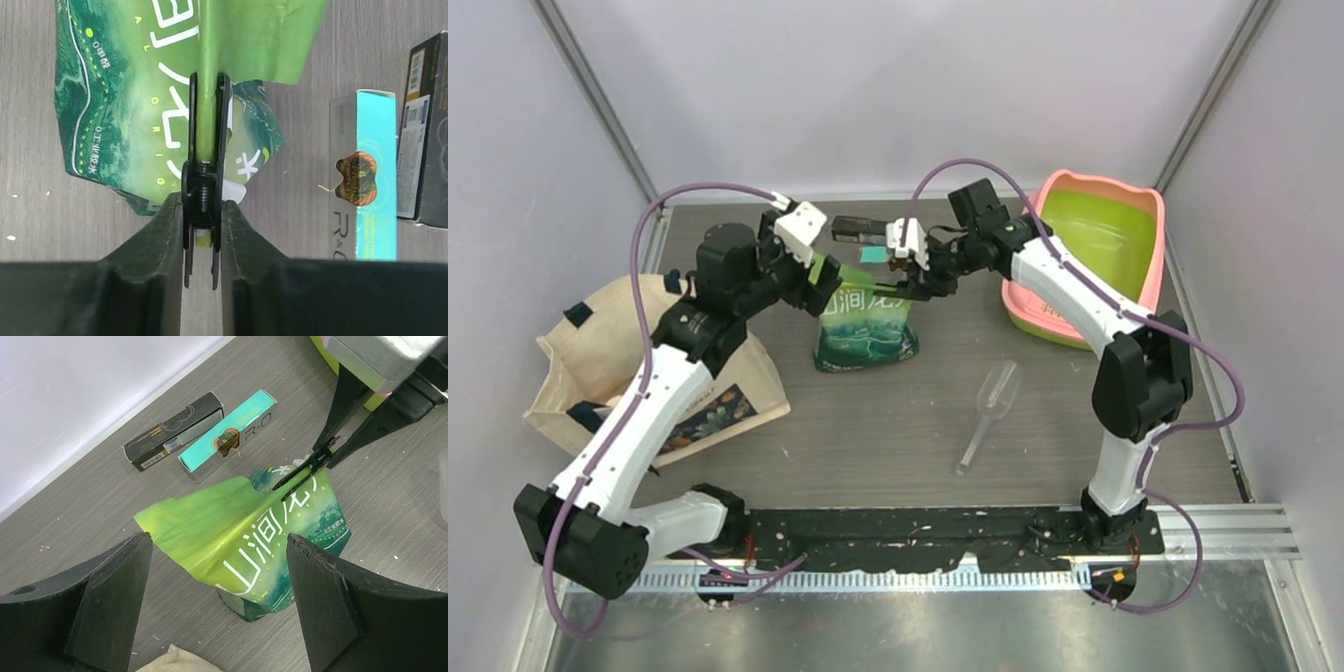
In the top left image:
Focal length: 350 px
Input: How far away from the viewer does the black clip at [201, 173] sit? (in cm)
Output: 14.2cm
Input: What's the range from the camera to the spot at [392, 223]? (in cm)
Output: 31.6cm
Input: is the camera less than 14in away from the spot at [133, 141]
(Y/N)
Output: Y
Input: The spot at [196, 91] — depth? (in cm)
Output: 14.0cm
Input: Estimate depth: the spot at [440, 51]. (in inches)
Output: 13.2in
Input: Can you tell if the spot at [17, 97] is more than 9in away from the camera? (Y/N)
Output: Y
